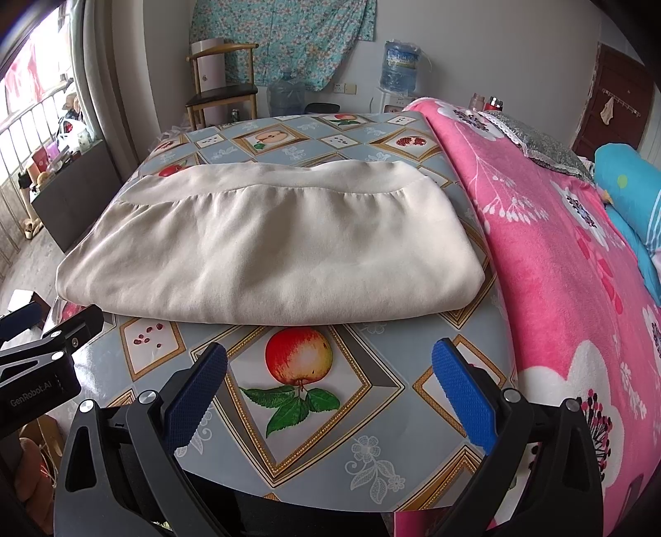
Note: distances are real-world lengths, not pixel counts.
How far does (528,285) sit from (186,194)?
45.3cm

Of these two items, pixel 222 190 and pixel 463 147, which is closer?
pixel 222 190

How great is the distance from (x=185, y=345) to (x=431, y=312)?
8.68 inches

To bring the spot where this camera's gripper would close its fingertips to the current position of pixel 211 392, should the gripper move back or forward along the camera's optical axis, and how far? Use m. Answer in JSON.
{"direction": "back", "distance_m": 0.043}

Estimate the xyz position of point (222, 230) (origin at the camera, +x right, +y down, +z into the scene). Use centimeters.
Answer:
(-10.9, -4.5, 24.4)

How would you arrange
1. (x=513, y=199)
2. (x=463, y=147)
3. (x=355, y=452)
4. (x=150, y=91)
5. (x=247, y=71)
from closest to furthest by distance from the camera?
(x=355, y=452)
(x=513, y=199)
(x=463, y=147)
(x=150, y=91)
(x=247, y=71)

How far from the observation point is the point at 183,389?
0.225ft

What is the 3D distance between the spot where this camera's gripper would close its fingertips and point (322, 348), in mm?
84

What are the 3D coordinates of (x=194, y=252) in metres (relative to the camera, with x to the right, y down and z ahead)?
(-0.140, -0.023, 0.240)

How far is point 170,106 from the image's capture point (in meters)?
1.196

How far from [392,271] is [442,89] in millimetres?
2095

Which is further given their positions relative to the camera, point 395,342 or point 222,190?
point 222,190

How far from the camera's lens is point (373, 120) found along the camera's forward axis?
565 mm

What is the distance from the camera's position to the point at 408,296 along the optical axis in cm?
19.6

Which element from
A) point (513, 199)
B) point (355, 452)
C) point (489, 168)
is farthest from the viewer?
point (489, 168)

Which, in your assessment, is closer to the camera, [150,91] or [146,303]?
[146,303]

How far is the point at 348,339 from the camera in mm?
215

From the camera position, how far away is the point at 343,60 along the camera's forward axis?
1372 millimetres

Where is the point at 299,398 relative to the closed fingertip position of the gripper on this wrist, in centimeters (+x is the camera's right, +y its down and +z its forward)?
(-2.3, 6.1, 5.1)

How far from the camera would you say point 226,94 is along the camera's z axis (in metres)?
1.061

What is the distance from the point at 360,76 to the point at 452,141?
1547mm

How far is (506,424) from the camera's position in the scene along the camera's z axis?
0.047 meters

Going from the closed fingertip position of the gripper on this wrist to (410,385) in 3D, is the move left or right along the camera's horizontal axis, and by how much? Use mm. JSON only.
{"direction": "right", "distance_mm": 67}

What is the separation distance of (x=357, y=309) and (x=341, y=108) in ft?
6.541

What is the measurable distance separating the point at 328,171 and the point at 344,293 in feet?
0.648

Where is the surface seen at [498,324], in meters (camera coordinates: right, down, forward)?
(0.173, 0.052, 0.212)

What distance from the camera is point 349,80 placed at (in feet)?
4.942
